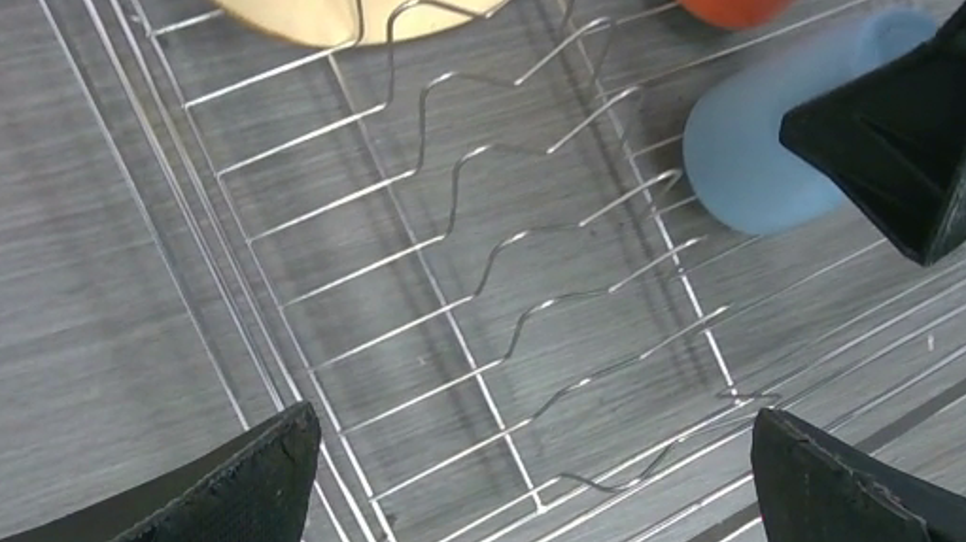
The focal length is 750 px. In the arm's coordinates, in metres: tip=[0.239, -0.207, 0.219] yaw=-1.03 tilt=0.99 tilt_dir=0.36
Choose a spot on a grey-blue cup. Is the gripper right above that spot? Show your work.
Grey-blue cup: at (753, 186)
Where the gripper would land: (433, 408)
Error right in the picture: about 0.124 m
Error up in the picture: about 0.094 m
Picture right, in the arm's axes = (cos(yaw), sin(yaw)) = (cos(-1.03), sin(-1.03)) = (0.515, -0.857)
Picture up, in the arm's axes = (-sin(yaw), cos(yaw)) = (0.857, 0.515)
Move = error right * picture right + error up * picture up = 0.124 * (0.515, -0.857) + 0.094 * (0.857, 0.515) = (0.144, -0.058) m
New position = tip + move = (0.239, -0.207) + (0.144, -0.058) = (0.383, -0.265) m
Distance to move = sqrt(0.144^2 + (-0.058)^2) = 0.155 m
Lined up (within 0.02 m)? 0.155 >= 0.02, so no
